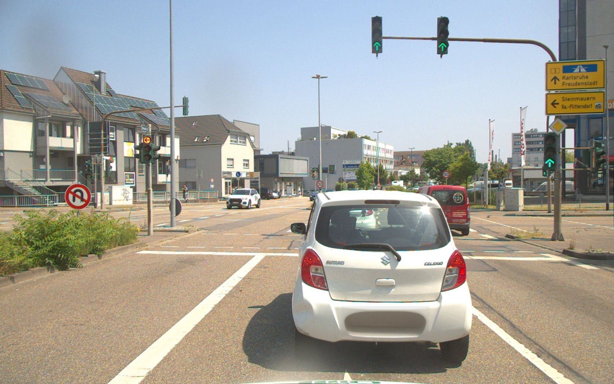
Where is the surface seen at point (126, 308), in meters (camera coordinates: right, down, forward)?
(-2.44, 1.49, 6.79)

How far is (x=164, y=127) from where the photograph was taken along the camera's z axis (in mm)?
60849

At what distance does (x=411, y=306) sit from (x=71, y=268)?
26.0 ft

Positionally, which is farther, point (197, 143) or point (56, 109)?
point (197, 143)

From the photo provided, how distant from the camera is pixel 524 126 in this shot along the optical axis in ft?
121

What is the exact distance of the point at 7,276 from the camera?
832 cm

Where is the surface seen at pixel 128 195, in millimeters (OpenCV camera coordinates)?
(-16670, 591, 46789)

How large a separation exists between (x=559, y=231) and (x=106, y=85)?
4807cm

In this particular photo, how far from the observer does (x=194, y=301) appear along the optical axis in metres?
7.27

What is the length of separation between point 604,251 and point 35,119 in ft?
154

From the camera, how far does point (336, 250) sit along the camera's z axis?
4428 millimetres

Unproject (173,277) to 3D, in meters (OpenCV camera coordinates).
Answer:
(-2.45, 1.50, 9.15)

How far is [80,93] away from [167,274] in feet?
157

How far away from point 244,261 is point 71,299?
4454mm

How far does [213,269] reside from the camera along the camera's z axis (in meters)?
10.2

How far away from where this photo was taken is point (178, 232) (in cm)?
1810

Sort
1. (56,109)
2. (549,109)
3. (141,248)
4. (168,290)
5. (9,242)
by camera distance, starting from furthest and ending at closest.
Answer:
(56,109), (549,109), (141,248), (9,242), (168,290)

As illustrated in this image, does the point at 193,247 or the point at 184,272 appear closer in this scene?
the point at 184,272

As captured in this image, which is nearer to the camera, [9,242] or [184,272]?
[9,242]

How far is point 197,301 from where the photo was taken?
23.7 feet

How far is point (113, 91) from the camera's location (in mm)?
56006

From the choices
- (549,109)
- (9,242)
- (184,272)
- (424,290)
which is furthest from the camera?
(549,109)

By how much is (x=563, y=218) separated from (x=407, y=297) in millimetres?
26796
